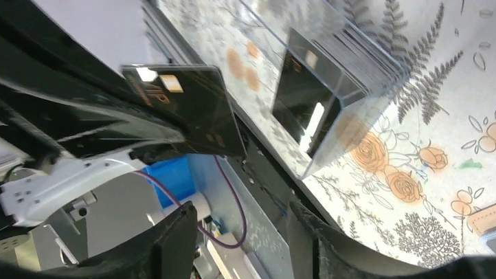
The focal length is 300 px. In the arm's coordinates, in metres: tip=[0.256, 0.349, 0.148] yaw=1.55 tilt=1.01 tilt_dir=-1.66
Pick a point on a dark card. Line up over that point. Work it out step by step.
Dark card: pixel (183, 89)
Spot straight below the gripper: (418, 113)
Gap right in the picture ≈ -0.055 m
Gap up in the picture ≈ 0.038 m
Picture right, in the arm's axes = (cos(yaw), sin(yaw)) = (cos(1.55), sin(1.55)) = (0.021, 1.000)
Picture up, in the arm's axes = (-sin(yaw), cos(yaw)) = (-1.000, 0.021)
Move = gap right × picture right + gap up × picture up = -0.055 × (0.021, 1.000) + 0.038 × (-1.000, 0.021) = (-0.039, -0.054) m
Goal = tip + move = (0.256, 0.349) + (-0.039, -0.054) = (0.217, 0.295) m
Distance to move = √((-0.039)² + (-0.054)²) = 0.067 m
Already lined up (within 0.02 m)? 0.067 ≥ 0.02, so no
